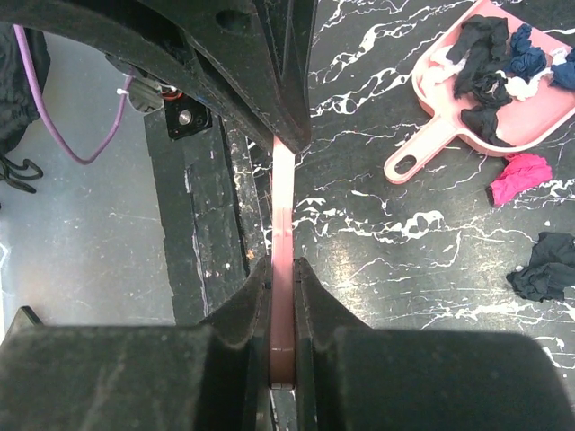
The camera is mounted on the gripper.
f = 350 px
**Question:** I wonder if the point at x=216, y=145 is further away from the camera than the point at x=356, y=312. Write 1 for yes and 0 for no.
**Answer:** 1

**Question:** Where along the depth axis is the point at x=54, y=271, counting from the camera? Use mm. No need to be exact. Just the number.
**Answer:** 580

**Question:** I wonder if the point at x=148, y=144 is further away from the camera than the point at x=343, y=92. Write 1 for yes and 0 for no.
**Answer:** 1

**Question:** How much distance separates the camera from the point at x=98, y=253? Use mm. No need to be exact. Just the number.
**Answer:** 543

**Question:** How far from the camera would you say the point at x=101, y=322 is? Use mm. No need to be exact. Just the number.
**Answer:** 531

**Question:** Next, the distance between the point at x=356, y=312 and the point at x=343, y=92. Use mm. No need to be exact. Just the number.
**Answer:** 250

